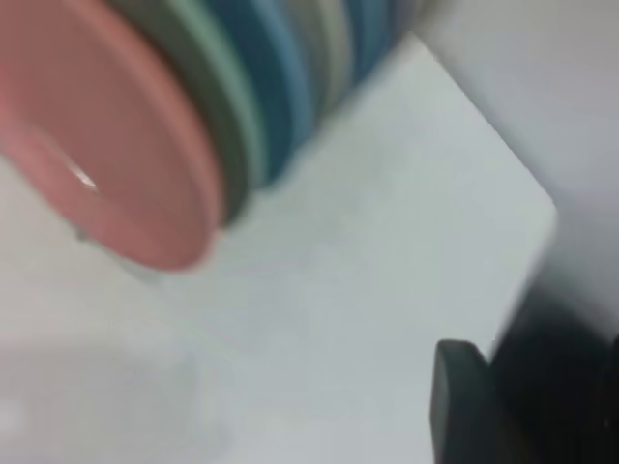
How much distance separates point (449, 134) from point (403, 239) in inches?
5.21

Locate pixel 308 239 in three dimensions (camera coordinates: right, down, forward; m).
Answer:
(0.003, 0.002, 0.516)

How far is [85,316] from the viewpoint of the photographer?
1.371 ft

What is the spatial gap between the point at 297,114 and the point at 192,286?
19.2 centimetres

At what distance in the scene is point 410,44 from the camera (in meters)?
0.613

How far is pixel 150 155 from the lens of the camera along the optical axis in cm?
35.2

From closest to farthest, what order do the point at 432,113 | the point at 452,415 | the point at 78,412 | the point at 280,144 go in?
the point at 452,415 < the point at 280,144 < the point at 78,412 < the point at 432,113

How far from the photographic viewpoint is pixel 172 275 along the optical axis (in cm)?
45.3

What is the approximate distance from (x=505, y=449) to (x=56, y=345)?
380 mm

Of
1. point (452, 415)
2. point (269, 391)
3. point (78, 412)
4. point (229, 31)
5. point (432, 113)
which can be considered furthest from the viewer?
point (432, 113)

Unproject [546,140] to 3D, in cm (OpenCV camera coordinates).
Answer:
(25.4, -10.1, 62.3)

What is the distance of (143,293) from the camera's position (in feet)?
1.442

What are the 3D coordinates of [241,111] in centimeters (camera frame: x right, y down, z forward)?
(-3.2, -6.4, 29.9)

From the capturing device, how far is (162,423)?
431mm

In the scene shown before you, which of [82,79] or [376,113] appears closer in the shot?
[82,79]

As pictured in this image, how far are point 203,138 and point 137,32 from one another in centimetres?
5.9

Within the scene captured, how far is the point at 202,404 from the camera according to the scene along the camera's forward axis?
0.447 metres

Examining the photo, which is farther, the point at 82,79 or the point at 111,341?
the point at 111,341

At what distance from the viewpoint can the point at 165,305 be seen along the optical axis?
44.6 centimetres

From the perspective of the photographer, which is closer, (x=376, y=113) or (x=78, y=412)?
(x=78, y=412)

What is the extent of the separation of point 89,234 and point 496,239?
0.411m

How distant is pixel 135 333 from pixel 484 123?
430mm

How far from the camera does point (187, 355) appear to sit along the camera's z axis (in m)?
0.448
